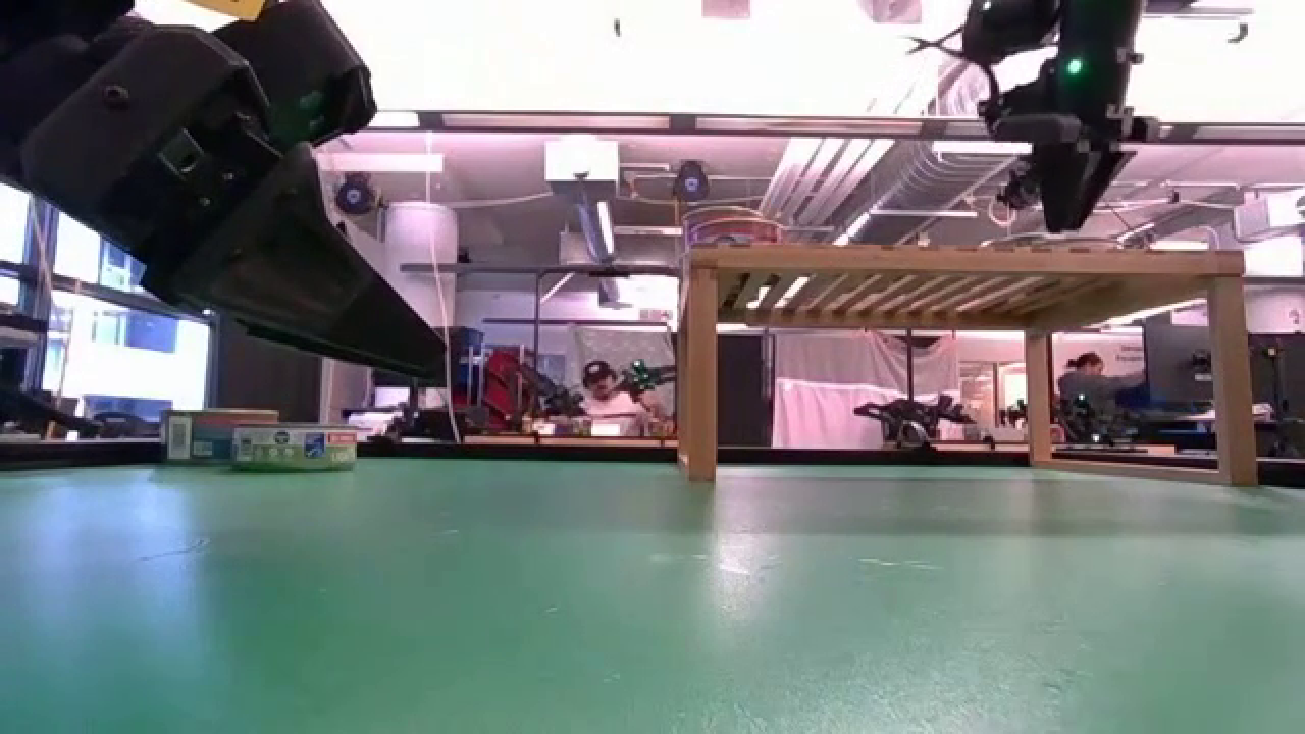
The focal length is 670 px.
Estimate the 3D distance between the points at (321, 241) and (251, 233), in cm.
2.0
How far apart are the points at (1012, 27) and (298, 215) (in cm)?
61.1
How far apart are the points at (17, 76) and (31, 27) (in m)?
0.02
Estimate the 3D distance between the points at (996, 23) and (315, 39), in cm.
57.9
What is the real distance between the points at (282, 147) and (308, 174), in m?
0.07
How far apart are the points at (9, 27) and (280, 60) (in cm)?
7.5
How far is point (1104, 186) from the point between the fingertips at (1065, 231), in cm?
4.6
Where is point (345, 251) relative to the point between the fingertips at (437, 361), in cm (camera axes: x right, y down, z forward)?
-1.8, -3.6, -3.8
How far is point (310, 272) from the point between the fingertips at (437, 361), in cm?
5.6
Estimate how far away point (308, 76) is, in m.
0.23
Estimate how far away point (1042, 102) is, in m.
0.57
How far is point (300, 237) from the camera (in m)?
0.22
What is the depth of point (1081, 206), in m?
0.60
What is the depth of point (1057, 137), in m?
0.51
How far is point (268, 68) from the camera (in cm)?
22.9
